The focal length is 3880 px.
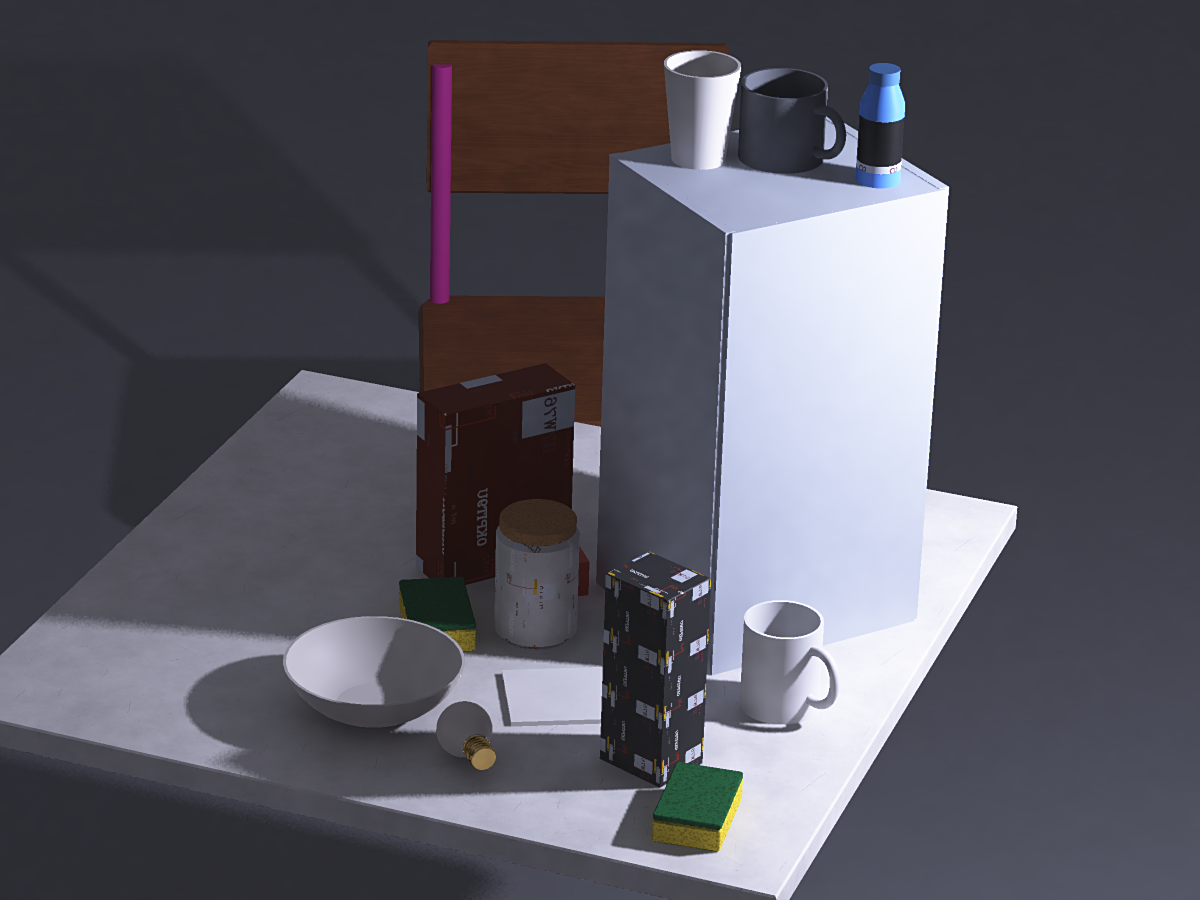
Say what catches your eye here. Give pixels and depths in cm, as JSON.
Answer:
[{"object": "mug", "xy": [784, 663], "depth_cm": 379.3}, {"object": "tile", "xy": [553, 696], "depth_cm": 385.0}]

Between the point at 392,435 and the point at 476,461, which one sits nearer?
the point at 476,461

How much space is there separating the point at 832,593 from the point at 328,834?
138.9cm

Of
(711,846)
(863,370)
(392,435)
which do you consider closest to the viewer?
(711,846)

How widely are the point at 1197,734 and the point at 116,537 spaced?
1650 millimetres

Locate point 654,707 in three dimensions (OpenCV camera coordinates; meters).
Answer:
(0.052, 0.244, 3.679)

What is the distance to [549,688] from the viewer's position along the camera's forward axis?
3864mm

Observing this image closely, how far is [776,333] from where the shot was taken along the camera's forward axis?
376.8cm

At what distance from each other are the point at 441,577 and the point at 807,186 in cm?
59.0

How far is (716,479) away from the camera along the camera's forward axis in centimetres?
381.0

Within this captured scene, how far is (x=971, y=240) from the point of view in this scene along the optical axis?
6986 millimetres

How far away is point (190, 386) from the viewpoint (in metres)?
6.355

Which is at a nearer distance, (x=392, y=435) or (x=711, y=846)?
(x=711, y=846)

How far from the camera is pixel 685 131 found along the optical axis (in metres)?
3.812

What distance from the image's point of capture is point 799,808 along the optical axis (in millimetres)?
3685

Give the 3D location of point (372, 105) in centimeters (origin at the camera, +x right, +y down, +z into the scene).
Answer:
(-43.9, -66.5, 749.2)

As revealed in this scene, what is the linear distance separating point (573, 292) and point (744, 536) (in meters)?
2.908

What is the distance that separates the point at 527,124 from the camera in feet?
17.920
